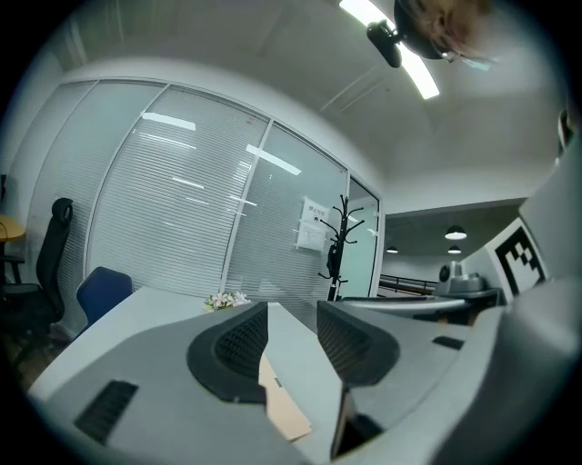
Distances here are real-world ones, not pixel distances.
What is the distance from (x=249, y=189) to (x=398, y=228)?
667.9cm

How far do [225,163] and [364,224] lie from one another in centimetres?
177.6

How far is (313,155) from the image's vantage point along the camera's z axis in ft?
4.321

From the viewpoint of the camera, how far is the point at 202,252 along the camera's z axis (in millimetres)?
799

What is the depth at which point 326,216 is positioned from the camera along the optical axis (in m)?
1.327

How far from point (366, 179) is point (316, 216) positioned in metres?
1.198

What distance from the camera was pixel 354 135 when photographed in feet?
5.723

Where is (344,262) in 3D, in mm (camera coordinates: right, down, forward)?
(606, 348, 1534)

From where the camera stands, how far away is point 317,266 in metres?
1.263

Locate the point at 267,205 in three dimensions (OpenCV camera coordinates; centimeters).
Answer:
(-19.5, -21.1, 105.2)

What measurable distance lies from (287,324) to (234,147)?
1290mm

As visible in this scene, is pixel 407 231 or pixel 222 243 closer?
pixel 222 243

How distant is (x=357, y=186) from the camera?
174.5cm

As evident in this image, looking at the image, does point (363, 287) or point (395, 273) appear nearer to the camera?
point (363, 287)

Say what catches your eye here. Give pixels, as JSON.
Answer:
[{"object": "folder", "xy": [283, 408]}]

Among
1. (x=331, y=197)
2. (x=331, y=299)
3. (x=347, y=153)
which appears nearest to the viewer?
(x=331, y=299)

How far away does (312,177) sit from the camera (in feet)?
4.226

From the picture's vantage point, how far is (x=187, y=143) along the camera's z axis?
74.2 centimetres
